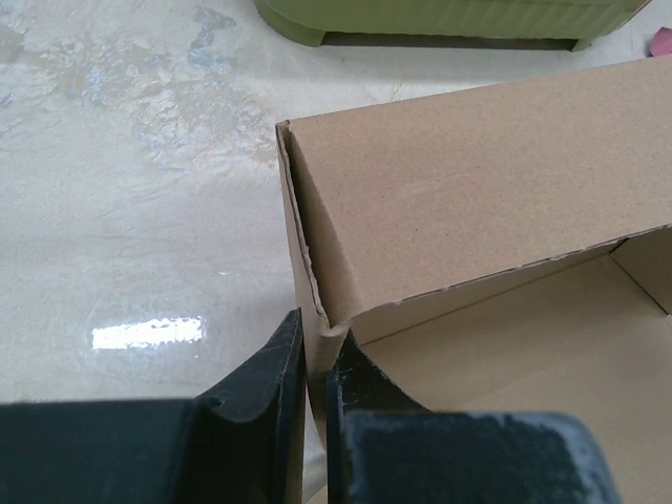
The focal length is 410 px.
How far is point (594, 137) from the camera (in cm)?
11.5
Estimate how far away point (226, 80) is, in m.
0.300
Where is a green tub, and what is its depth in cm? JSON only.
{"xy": [305, 21], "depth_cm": 29.2}
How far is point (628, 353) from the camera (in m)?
0.282
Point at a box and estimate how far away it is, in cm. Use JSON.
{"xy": [484, 231], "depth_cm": 9.4}
